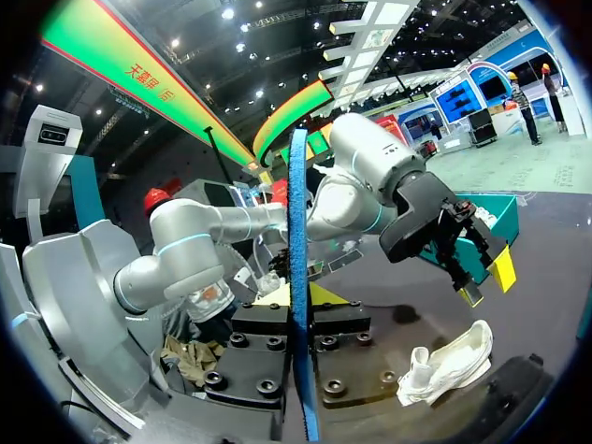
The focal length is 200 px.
farther item, the spot at pixel (164, 69) vs the spot at pixel (299, 46): the spot at pixel (299, 46)
the spot at pixel (440, 146) distance to camera: 18 feet
the spot at pixel (230, 74) depth estimate: 15 feet
less depth (the spot at pixel (132, 198) vs the spot at pixel (397, 197)): the spot at pixel (397, 197)
depth reading for the spot at pixel (138, 133): 15 feet
Distance (the spot at pixel (138, 133), the spot at pixel (397, 197)): 25 feet
estimated 3D distance, the spot at pixel (440, 146) to the spot at pixel (132, 198): 38 feet
